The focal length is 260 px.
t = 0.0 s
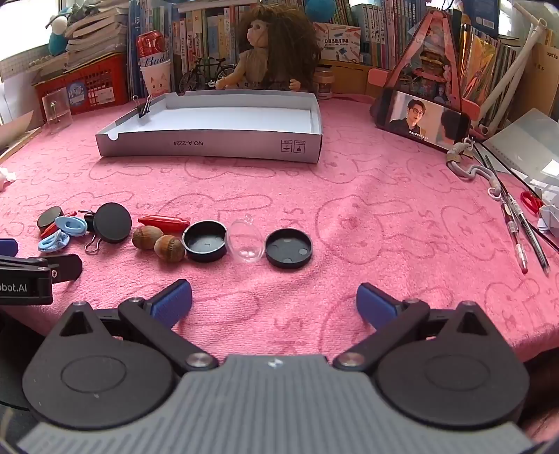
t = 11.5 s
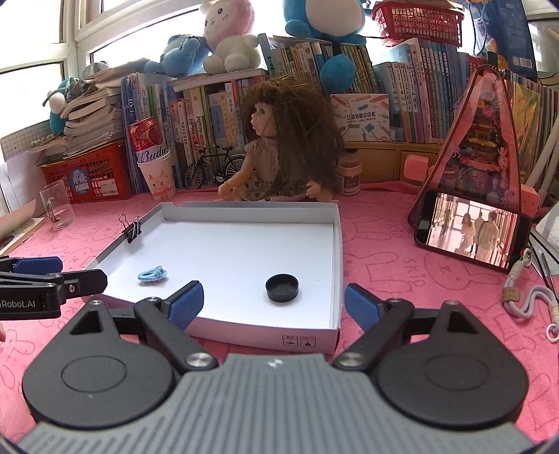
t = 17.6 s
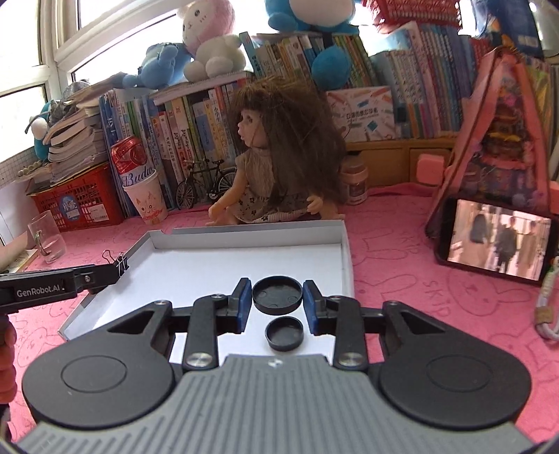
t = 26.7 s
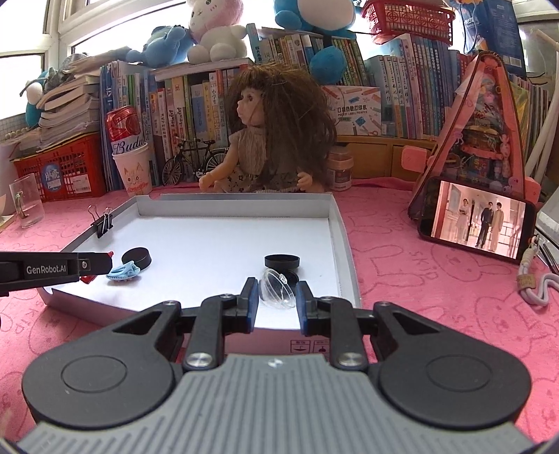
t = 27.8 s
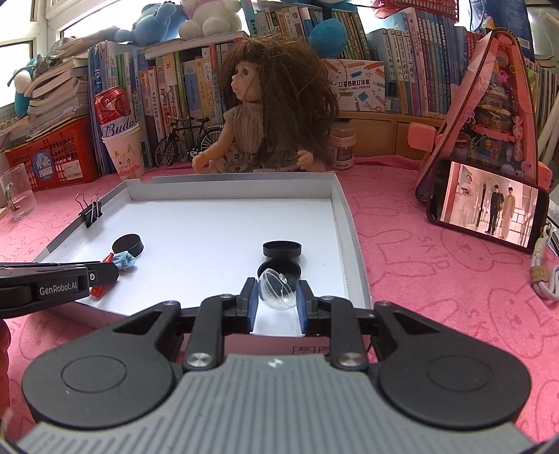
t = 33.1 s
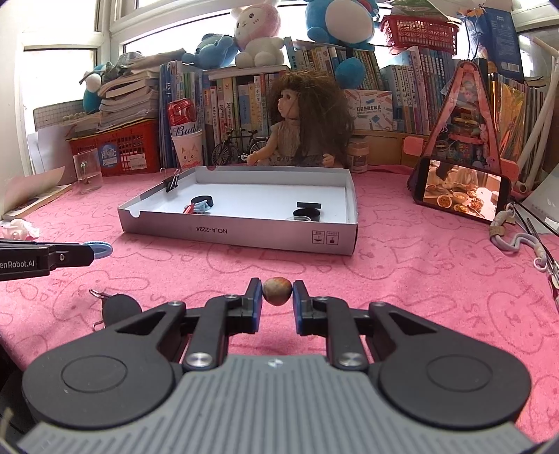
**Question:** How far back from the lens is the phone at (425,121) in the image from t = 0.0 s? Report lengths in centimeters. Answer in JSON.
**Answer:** {"estimate_cm": 36.5}

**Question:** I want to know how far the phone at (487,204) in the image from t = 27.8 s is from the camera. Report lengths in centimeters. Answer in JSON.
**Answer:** {"estimate_cm": 22.7}

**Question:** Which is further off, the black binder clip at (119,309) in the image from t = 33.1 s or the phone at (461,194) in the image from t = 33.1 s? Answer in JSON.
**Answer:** {"estimate": "phone"}

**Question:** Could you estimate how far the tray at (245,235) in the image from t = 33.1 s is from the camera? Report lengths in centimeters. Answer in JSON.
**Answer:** {"estimate_cm": 27.2}

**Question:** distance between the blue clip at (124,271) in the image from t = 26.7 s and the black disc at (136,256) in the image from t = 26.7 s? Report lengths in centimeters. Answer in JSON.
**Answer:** {"estimate_cm": 2.9}

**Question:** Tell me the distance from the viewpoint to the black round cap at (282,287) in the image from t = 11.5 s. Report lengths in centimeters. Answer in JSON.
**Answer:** {"estimate_cm": 26.4}

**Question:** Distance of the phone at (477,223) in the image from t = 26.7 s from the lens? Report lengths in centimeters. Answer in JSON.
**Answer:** {"estimate_cm": 25.0}

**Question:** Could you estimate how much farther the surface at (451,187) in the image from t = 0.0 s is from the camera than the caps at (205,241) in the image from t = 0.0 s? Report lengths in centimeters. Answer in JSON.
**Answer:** {"estimate_cm": 8.7}

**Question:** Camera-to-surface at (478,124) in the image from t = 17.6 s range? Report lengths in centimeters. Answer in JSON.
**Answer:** {"estimate_cm": 19.7}

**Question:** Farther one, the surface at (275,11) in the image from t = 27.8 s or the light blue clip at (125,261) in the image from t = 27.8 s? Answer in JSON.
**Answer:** {"estimate": "surface at (275,11) in the image from t = 27.8 s"}

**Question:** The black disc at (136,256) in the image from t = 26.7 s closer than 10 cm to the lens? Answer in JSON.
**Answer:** {"estimate": false}

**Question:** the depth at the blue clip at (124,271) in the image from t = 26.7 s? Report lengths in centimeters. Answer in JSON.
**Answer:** {"estimate_cm": 22.5}

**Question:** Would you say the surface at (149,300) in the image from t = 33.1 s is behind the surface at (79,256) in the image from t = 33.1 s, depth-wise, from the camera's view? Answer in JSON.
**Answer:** {"estimate": true}

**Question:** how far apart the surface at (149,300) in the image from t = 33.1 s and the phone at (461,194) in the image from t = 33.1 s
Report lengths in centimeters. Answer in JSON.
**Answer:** {"estimate_cm": 43.4}

